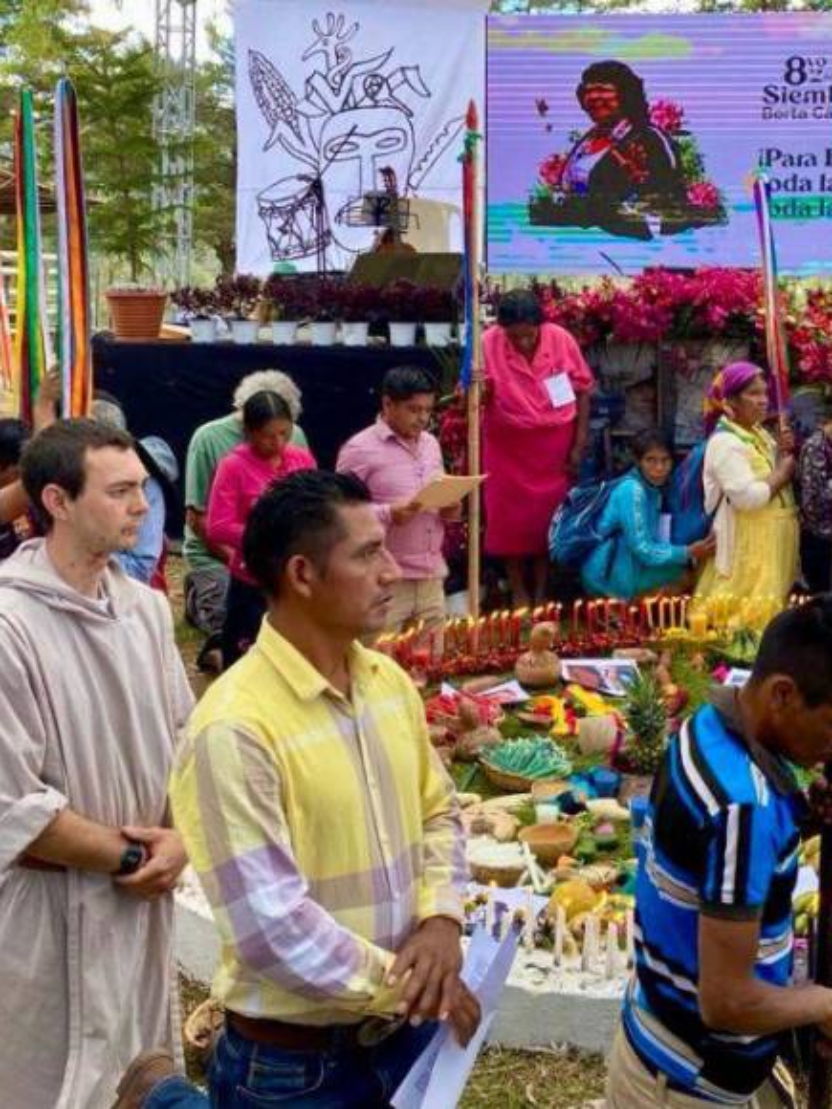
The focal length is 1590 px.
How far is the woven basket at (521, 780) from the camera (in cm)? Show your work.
Opposite edges: (479, 767), (555, 782)
Real size: about 29.6 cm
Apparent size = sqrt((555 - 479)^2 + (782 - 767)^2) = 77 px
Distance from the camera = focal length * real size / apparent size = 1590 * 29.6 / 77 = 611.2 cm
